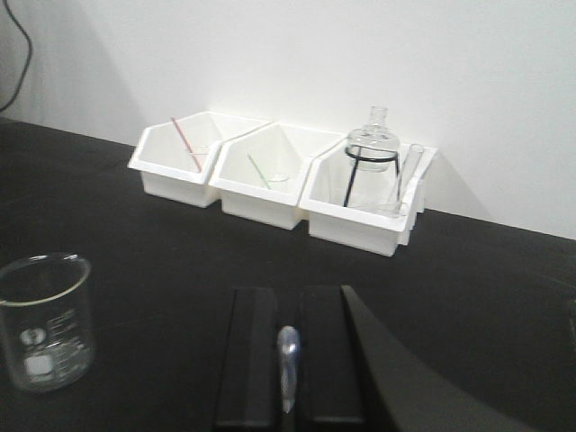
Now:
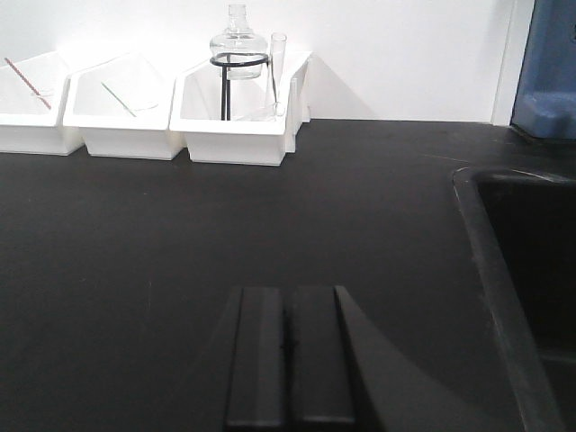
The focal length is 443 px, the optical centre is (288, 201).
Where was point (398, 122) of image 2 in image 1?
[514, 230]
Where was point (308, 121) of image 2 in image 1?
[422, 211]
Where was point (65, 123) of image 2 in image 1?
[210, 183]
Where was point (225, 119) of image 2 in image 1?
[348, 204]
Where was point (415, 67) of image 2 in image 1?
[541, 180]
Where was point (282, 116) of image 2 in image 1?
[404, 216]
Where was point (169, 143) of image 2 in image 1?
[294, 216]
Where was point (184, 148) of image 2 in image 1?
[304, 221]
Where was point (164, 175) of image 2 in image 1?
[285, 246]
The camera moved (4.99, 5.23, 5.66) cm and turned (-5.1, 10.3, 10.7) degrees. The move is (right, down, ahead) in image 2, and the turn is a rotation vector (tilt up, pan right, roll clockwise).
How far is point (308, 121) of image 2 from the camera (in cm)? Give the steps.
In image 1: (422, 211)
Lens distortion: small
Without the rotation = (422, 211) rotated by (5.1, -10.3, -10.7) degrees = (335, 155)
Parallax in y = 155 - 121 = 34 px
Pixels from centre = 155 - 201 = -46 px
Depth = (focal length * move down - pixels from centre * move ahead) / parallax = (443 * 5.23 - (-46) * 5.66) / 34 = (2316.89 - (-260.36)) / 34 = 2577.25 / 34 = 75.8 cm
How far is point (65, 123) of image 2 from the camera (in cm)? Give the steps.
In image 1: (210, 183)
Lens distortion: small
Without the rotation = (210, 183) rotated by (5.1, -10.3, -10.7) degrees = (118, 165)
Parallax in x = 118 - 65 = 53 px
Pixels from centre = 118 - 288 = -170 px
Depth = (focal length * move right - pixels from centre * move ahead) / parallax = (443 * 4.99 - (-170) * 5.66) / 53 = (2210.57 - (-962.2)) / 53 = 3172.77 / 53 = 59.9 cm
